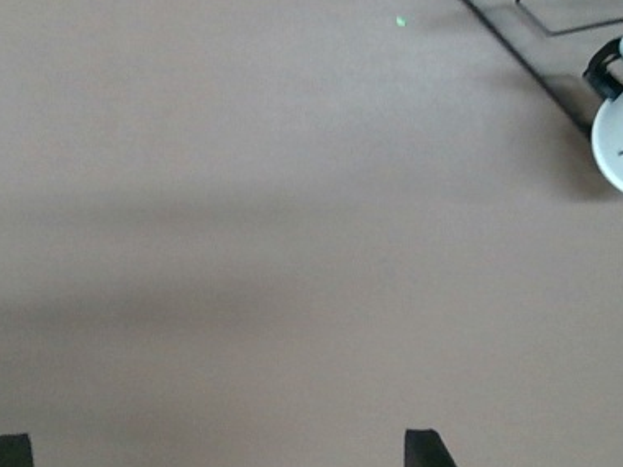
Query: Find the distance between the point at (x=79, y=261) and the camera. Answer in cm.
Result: 59.3 cm
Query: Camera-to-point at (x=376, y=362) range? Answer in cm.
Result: 60.9 cm
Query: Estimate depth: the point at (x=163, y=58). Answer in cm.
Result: 55.8 cm
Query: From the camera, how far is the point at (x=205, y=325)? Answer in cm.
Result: 60.4 cm
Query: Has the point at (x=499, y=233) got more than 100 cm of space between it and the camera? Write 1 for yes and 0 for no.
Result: 0
